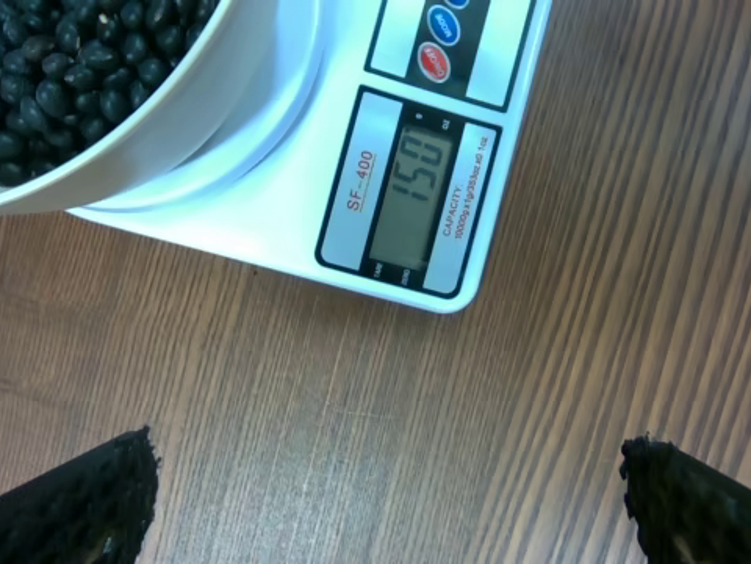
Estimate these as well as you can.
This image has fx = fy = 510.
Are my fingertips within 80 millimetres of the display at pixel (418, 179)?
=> no
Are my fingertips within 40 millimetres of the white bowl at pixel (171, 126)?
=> no
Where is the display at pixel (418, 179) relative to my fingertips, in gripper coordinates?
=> right by 6 millimetres, up by 24 millimetres, forward by 115 millimetres
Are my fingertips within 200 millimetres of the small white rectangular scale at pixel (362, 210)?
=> yes
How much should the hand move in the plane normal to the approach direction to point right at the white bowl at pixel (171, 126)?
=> left by 52 millimetres, up by 54 millimetres
